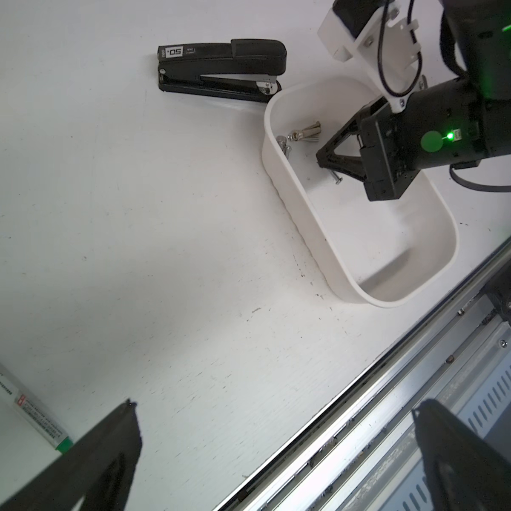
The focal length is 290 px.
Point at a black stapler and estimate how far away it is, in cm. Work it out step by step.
Location: (236, 70)
Edges: (158, 70), (284, 70)
Apparent span = 284 - 158 = 126 px
Physical span ≈ 14.6 cm
Depth = focal length · physical span / apparent span = 290 · 14.6 / 126 = 33.6 cm
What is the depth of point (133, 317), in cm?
27.0
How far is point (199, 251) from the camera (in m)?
0.30
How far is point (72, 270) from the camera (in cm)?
26.6
